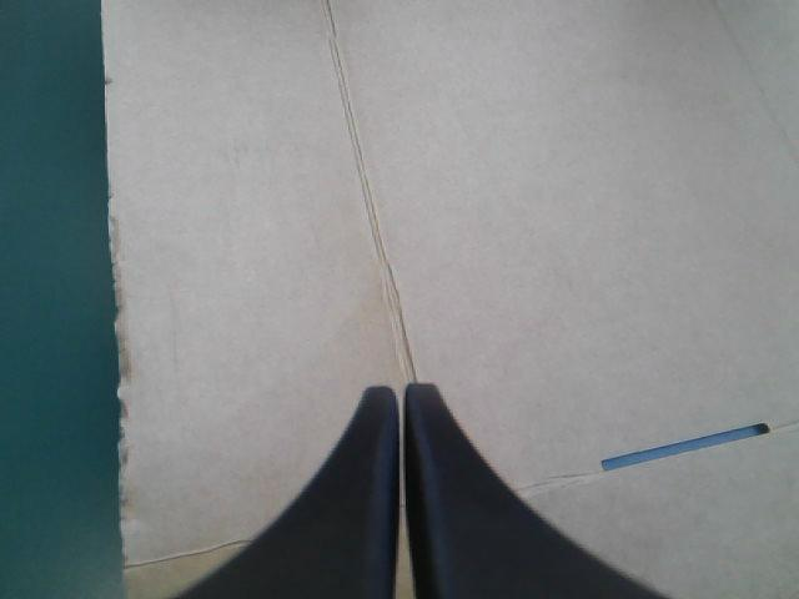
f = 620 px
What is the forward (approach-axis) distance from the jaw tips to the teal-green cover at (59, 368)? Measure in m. I'd say 0.107 m.
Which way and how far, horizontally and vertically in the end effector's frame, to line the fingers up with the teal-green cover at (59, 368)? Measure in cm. You'd move 12.8 cm to the left and 4.7 cm down.
